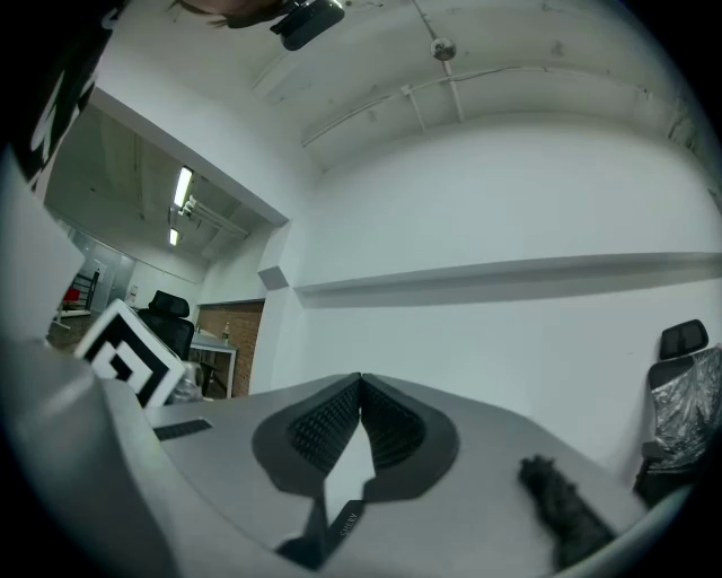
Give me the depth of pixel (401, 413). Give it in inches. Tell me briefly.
About 3 inches from the camera.
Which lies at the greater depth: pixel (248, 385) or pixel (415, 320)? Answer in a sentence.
Pixel (248, 385) is more distant.
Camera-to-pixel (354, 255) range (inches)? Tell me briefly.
46 inches from the camera.
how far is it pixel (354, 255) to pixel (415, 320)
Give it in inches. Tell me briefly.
Approximately 24 inches.
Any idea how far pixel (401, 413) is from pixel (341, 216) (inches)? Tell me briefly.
61 inches
